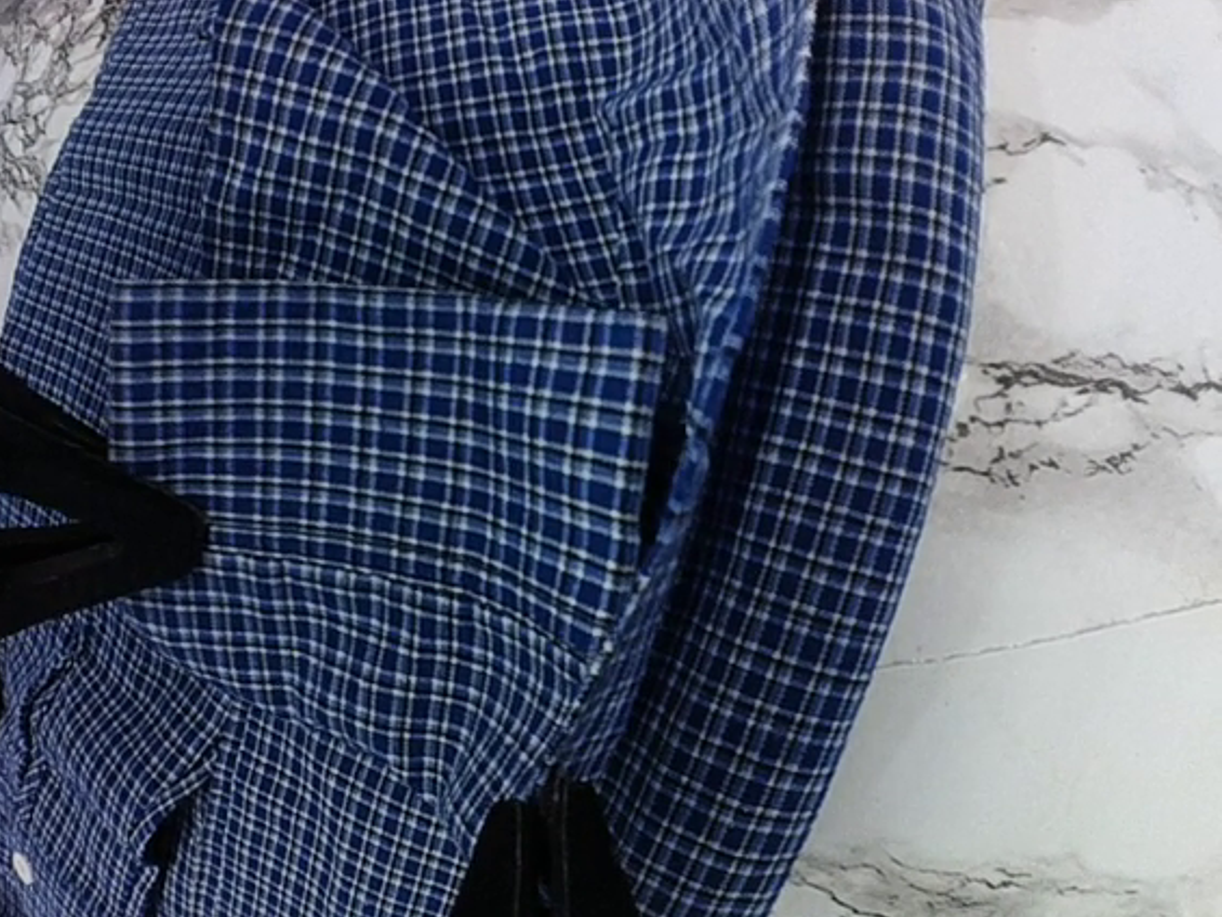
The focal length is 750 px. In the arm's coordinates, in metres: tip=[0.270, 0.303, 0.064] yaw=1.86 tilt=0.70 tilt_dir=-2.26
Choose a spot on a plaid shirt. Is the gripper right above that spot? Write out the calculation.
Plaid shirt: pixel (619, 481)
Where the gripper would land: (608, 755)
Offset right in the image: about 0.009 m
Offset up in the image: about 0.050 m
Image right, in the arm's axes = (cos(yaw), sin(yaw)) = (cos(1.86), sin(1.86)) = (-0.285, 0.958)
Image up, in the arm's axes = (-sin(yaw), cos(yaw)) = (-0.958, -0.285)
Move = offset right * image right + offset up * image up = 0.009 * (-0.285, 0.958) + 0.050 * (-0.958, -0.285) = (-0.050, -0.006) m
Target = tip + move = (0.270, 0.303) + (-0.050, -0.006) = (0.220, 0.297) m
Distance to move = sqrt((-0.050)^2 + (-0.006)^2) = 0.050 m
Lined up (within 0.02 m)? 0.050 >= 0.02, so no
